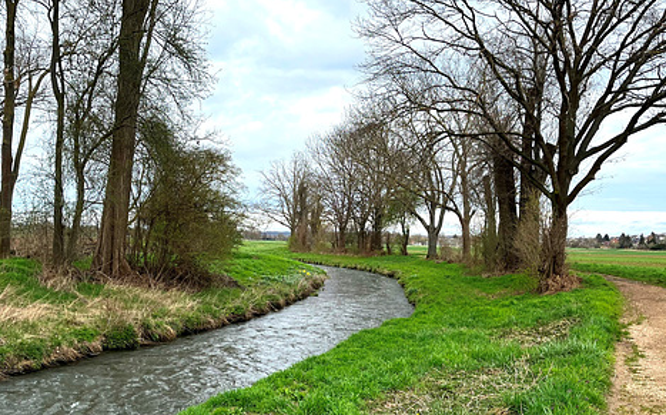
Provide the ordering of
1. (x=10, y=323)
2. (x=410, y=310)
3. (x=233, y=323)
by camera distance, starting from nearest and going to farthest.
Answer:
(x=10, y=323) → (x=233, y=323) → (x=410, y=310)

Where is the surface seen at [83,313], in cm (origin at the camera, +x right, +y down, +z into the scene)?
(-584, 247, 1084)

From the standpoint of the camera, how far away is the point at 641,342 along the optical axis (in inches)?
329

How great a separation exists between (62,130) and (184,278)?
5973 millimetres

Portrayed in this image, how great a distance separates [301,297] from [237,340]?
26.4 feet

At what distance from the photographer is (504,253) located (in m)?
21.1

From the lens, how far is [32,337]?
8792mm

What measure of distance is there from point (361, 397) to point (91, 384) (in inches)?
187

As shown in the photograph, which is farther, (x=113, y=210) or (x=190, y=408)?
(x=113, y=210)

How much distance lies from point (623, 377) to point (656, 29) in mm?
11136

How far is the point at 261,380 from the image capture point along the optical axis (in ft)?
25.1

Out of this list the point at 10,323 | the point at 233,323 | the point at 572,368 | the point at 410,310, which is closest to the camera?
the point at 572,368

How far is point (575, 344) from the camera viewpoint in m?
7.37

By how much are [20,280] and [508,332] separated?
12.2 m

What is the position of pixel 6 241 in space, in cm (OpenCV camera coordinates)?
(-1047, 110, 1484)

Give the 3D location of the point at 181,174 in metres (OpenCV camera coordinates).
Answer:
(-5.02, -1.07, 15.79)

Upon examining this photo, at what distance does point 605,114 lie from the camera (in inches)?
576

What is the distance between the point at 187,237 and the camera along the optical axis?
617 inches

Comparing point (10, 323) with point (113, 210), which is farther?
point (113, 210)

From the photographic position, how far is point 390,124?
16.3m

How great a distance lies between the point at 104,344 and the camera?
33.1ft

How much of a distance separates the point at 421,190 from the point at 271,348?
73.8ft
